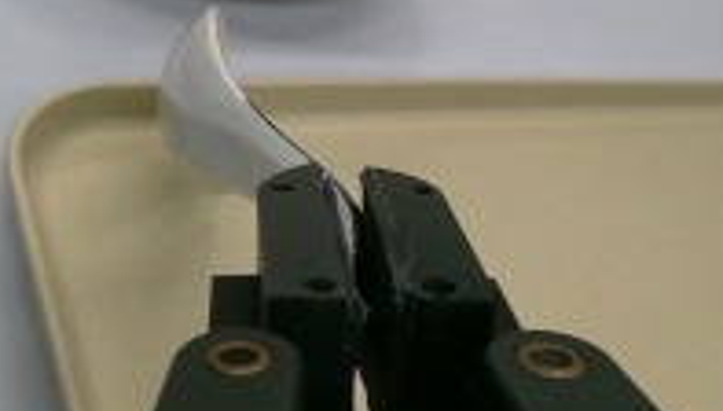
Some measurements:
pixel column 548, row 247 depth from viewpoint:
25.4 centimeters.
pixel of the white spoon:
column 222, row 115
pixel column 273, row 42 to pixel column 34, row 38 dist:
8.5 centimeters.
